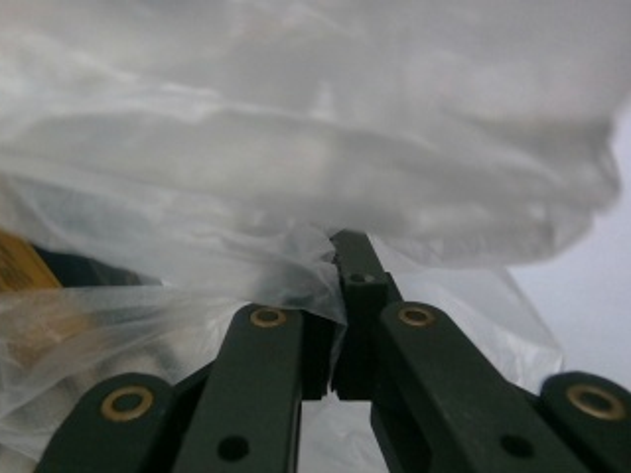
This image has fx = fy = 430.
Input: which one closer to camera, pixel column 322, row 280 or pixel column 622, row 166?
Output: pixel column 322, row 280
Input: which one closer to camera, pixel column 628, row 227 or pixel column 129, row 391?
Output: pixel column 129, row 391
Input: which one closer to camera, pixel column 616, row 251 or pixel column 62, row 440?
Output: pixel column 62, row 440
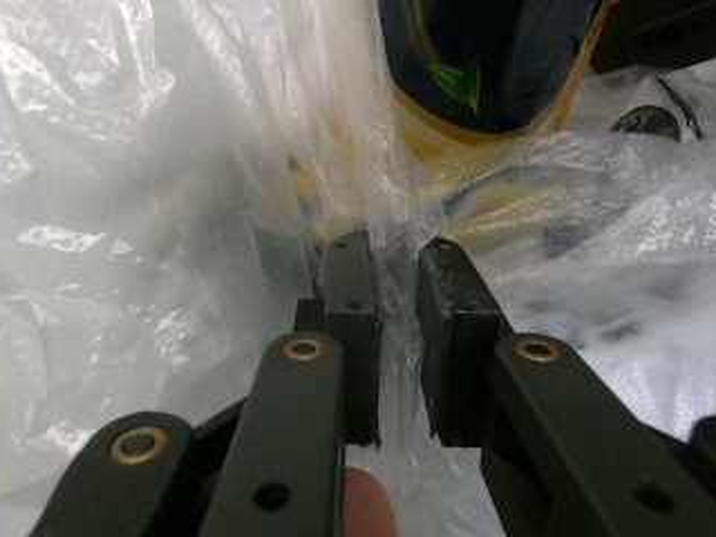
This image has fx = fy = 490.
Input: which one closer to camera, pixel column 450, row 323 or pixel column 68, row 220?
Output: pixel column 450, row 323
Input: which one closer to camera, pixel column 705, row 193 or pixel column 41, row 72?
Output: pixel column 705, row 193
